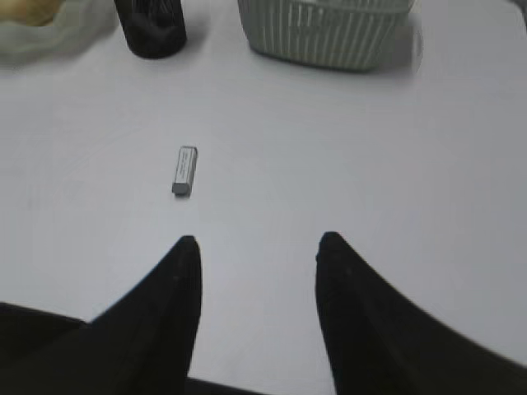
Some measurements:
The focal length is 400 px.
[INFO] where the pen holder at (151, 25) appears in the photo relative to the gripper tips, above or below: Above.
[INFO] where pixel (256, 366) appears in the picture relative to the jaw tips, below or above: Below.
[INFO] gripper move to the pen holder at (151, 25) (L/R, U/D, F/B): Left: 4.6 inches, up: 1.7 inches, forward: 15.8 inches.
